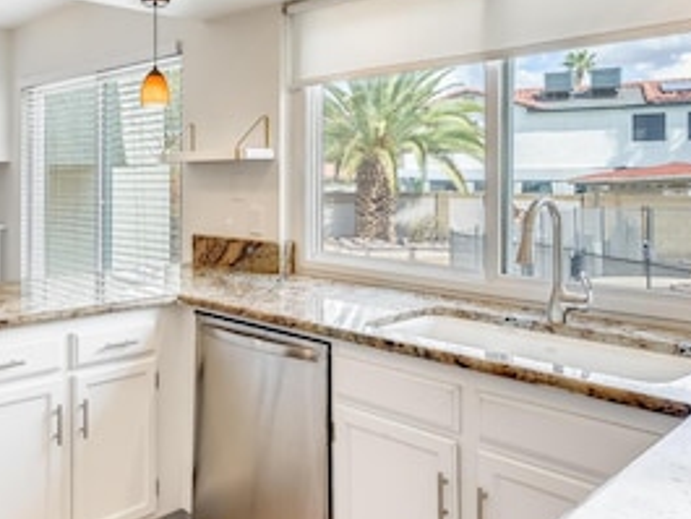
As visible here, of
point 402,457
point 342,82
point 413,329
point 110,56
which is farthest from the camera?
point 110,56

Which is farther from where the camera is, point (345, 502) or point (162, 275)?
point (162, 275)

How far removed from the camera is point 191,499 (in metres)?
2.65

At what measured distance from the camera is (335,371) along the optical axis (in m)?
2.21

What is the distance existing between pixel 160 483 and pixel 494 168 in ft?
5.72

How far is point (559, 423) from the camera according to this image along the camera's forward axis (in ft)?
6.00

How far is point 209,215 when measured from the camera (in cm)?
346

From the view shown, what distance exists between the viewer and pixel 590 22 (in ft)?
7.74

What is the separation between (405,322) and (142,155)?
7.13ft

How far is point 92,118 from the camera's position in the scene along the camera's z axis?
4.17m

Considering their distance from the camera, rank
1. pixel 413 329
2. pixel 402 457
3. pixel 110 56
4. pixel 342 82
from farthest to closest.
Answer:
1. pixel 110 56
2. pixel 342 82
3. pixel 413 329
4. pixel 402 457

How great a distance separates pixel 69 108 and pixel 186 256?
1667 mm

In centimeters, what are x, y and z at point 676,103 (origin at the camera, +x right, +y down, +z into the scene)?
(98, -50, 234)

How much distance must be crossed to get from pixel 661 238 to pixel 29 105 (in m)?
4.04

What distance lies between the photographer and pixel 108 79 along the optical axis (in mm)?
3998

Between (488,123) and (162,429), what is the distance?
1.70m

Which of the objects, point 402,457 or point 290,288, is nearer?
point 402,457

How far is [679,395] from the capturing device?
1.70m

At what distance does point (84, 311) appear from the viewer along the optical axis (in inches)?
87.7

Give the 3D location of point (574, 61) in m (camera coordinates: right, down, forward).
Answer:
(0.75, -0.69, 2.50)

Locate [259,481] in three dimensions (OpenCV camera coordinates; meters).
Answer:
(-0.32, 0.76, 2.42)

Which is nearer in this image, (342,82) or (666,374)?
(666,374)

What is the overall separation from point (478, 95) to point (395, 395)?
1243mm
